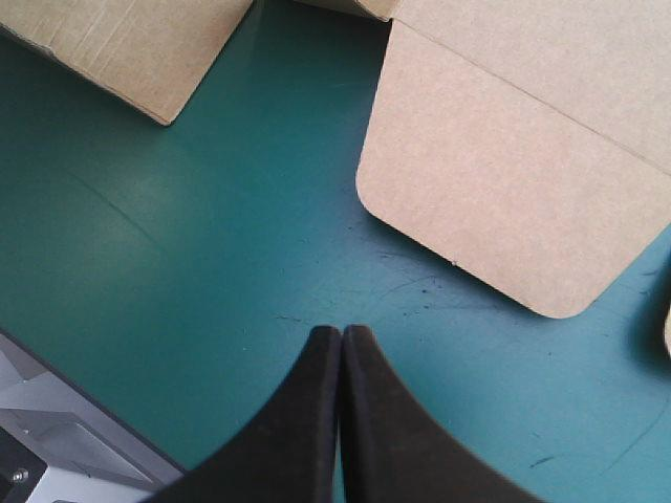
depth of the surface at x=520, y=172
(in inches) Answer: 8.9 in
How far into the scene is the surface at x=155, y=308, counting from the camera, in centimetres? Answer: 29.1 cm
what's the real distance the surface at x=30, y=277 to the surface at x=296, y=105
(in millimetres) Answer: 185 mm
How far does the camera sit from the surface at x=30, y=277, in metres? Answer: 0.306 m
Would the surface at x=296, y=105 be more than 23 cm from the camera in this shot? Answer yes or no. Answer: Yes
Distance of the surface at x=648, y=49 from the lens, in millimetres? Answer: 224 mm
